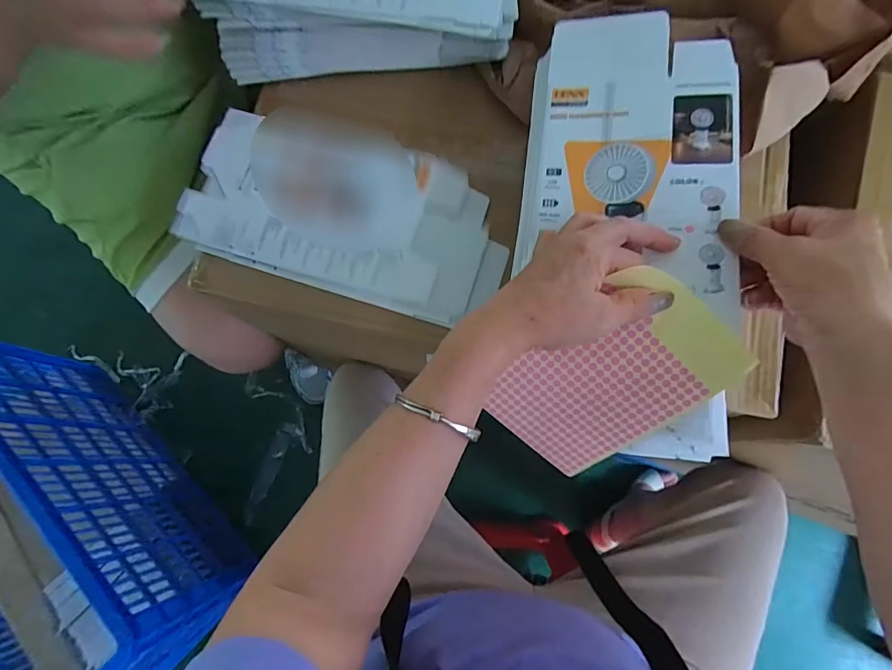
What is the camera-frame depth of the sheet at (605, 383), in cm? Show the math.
Opposite edges: (539, 454), (704, 303)
Real size across the line of sight ≈ 16.4 cm
Size in the image = √((704 - 539)² + (454 - 303)²) = 224 px
Focal length ≈ 450 px
Distance = focal length · real size / size in the image = 450 · 16.4 / 224 = 32.9 cm
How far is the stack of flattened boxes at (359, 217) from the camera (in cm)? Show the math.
Opposite edges: (201, 166), (507, 261)
Real size across the line of sight ≈ 31.8 cm
Size in the image = √((507 - 201)² + (261 - 166)²) = 320 px
Distance = focal length · real size / size in the image = 450 · 31.8 / 320 = 44.7 cm
